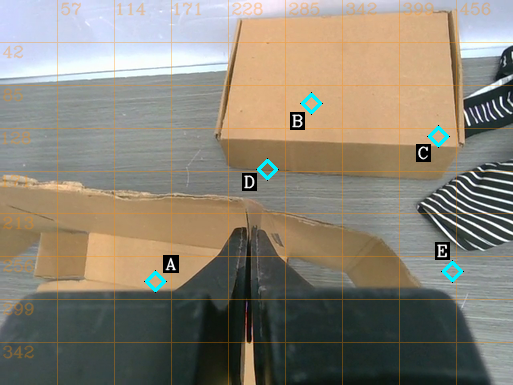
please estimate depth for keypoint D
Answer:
around 403 millimeters
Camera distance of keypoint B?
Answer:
around 358 millimeters
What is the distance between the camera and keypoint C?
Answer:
around 320 millimeters
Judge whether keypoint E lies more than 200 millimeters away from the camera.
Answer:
yes
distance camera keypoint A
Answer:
around 377 millimeters
